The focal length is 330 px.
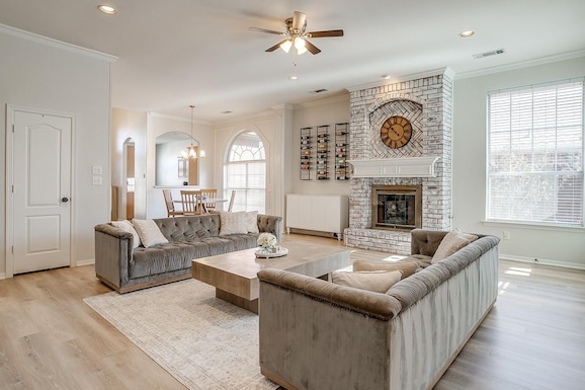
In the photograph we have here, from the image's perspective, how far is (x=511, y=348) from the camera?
96.0 inches

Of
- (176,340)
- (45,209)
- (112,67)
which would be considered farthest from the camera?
(112,67)

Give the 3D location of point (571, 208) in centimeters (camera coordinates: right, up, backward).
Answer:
(399, -19, -464)

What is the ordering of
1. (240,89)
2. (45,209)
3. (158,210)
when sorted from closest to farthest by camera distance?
(45,209), (240,89), (158,210)

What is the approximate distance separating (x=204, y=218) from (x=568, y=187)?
17.3 feet

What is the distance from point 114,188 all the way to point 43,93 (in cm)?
504

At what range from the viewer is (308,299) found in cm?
169

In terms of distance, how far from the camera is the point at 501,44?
423 cm

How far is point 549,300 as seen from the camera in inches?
134

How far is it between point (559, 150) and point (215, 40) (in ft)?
16.6

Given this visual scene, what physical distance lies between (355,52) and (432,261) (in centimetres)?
306

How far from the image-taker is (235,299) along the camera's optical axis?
326cm

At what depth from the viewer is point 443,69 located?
5188 millimetres

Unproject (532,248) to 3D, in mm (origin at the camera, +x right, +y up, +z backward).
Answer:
(3614, -804, -4903)

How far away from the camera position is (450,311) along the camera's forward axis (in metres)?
2.03

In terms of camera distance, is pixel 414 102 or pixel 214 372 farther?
pixel 414 102

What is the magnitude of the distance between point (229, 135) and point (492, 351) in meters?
8.55

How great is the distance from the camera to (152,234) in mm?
4000

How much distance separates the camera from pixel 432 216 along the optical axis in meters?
5.47

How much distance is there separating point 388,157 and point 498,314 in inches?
138

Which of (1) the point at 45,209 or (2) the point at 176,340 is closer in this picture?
(2) the point at 176,340

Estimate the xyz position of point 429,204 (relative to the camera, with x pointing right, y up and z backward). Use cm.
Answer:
(231, -15, -551)

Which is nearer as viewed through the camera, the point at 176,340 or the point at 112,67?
the point at 176,340
